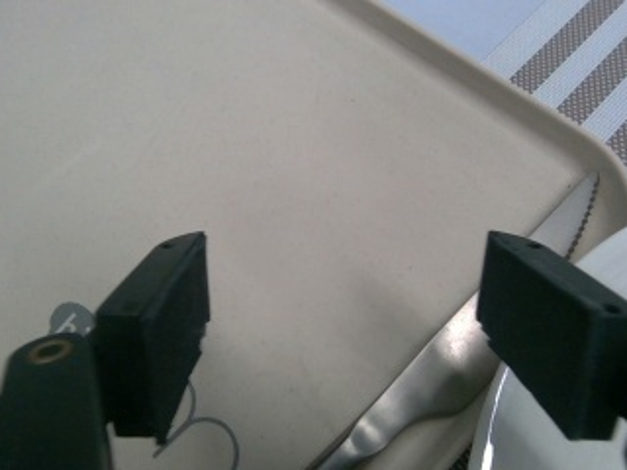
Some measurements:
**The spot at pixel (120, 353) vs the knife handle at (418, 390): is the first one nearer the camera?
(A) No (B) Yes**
B

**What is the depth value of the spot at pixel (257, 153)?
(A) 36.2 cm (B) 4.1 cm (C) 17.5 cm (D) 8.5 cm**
C

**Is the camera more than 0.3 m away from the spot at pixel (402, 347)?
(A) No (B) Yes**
A

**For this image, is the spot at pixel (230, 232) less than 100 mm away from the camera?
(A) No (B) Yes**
A

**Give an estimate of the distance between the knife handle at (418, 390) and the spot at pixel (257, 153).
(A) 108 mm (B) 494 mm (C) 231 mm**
A

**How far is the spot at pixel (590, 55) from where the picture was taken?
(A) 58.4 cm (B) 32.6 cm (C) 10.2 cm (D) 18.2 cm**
D

